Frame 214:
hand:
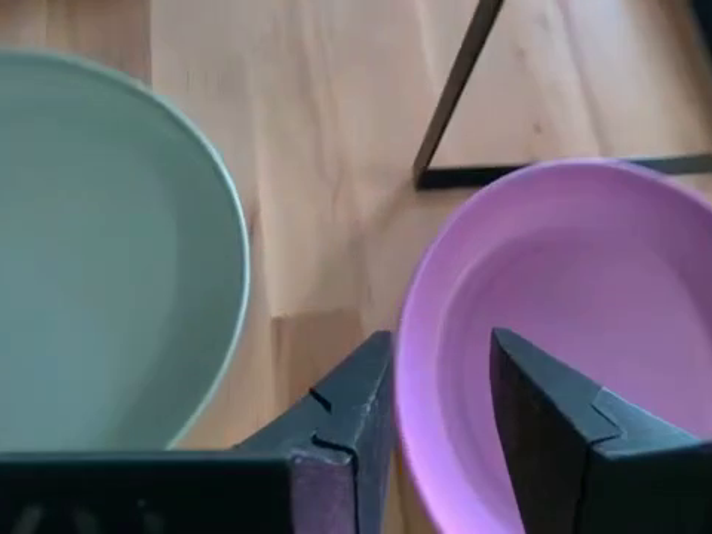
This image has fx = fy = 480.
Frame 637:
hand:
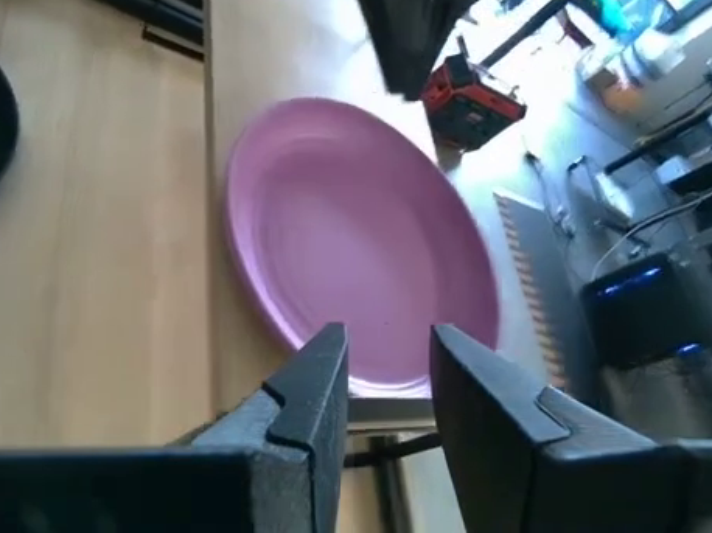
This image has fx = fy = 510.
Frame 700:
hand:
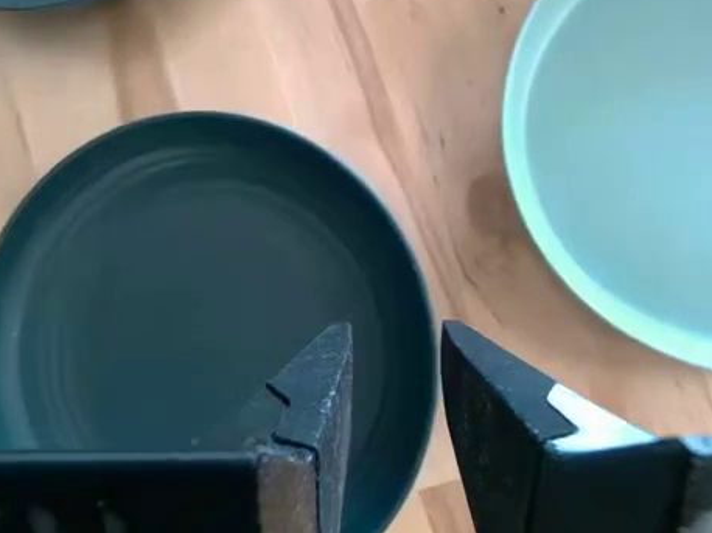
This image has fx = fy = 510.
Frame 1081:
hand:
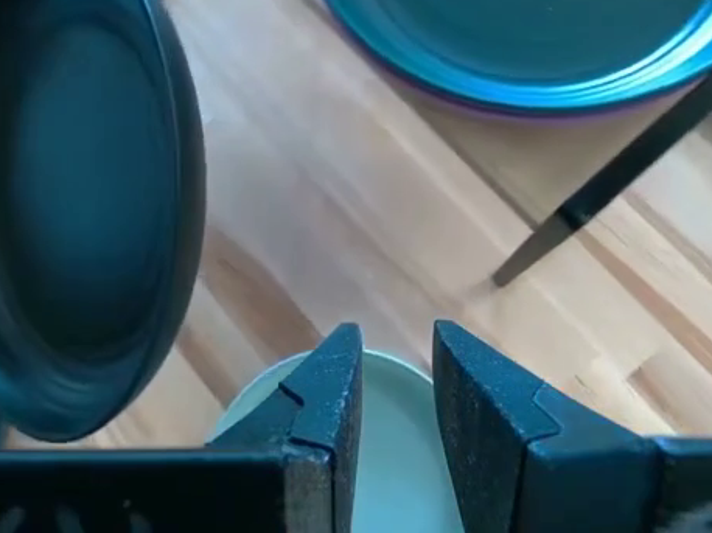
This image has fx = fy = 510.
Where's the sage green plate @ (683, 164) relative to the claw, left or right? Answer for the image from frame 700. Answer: Right, no doubt.
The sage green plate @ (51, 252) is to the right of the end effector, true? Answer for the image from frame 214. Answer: No
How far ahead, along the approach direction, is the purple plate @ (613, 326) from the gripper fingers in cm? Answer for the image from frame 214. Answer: 10.9 centimetres or so.
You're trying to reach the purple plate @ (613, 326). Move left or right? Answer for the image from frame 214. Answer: The purple plate @ (613, 326)? right.
